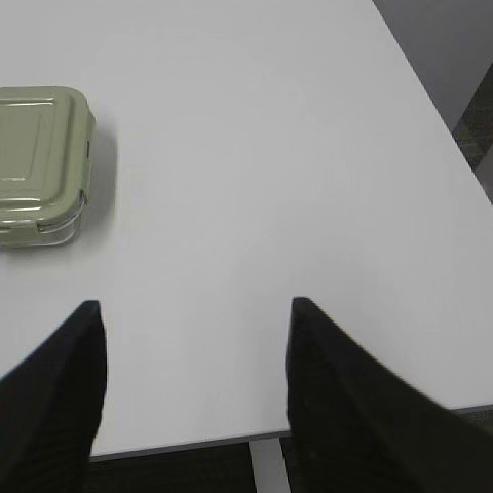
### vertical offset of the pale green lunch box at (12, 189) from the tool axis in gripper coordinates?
4.6 cm down

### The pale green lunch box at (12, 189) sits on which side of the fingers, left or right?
left

